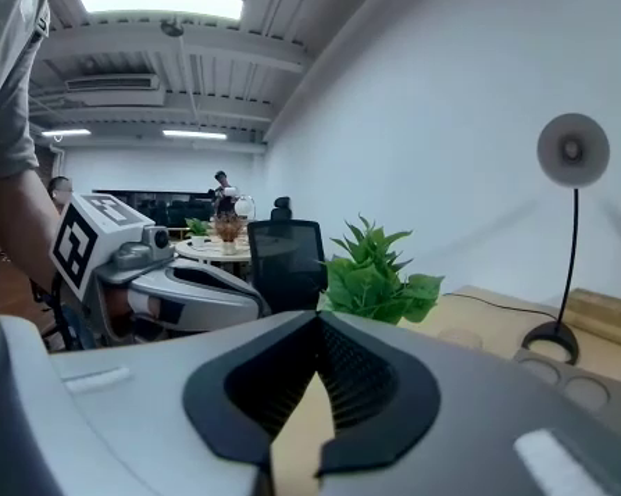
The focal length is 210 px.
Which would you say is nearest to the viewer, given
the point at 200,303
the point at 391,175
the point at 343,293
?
the point at 200,303

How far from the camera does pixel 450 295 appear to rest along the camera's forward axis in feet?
2.206

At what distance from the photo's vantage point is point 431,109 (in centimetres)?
76.1

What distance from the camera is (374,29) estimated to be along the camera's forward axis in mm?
926

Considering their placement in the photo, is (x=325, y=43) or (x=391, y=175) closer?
(x=391, y=175)

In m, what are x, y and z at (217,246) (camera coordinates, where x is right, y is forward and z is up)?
(-0.622, 1.354, -0.002)

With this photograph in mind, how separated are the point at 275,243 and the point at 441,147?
97.2 centimetres

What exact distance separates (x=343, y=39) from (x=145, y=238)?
204.2 centimetres

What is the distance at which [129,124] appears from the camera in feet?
10.007

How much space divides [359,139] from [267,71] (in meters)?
1.993

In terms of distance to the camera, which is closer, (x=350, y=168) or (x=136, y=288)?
(x=136, y=288)

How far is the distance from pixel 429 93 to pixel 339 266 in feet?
3.268

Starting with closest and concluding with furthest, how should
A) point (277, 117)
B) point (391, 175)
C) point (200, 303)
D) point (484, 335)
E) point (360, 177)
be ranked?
point (200, 303) → point (484, 335) → point (391, 175) → point (360, 177) → point (277, 117)

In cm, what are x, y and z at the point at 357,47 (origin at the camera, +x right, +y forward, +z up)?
(35.1, 112.3, 148.7)

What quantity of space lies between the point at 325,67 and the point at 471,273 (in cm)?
211.1

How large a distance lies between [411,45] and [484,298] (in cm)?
126.5

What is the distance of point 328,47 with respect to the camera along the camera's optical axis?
1.331 meters

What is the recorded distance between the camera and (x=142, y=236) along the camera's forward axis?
0.576 ft

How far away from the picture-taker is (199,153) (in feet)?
12.396

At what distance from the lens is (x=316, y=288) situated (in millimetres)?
1266

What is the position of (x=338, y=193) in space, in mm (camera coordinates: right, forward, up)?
(221, 1616, 429)

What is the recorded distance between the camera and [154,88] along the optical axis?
6.269 ft

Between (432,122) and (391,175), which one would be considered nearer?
(432,122)
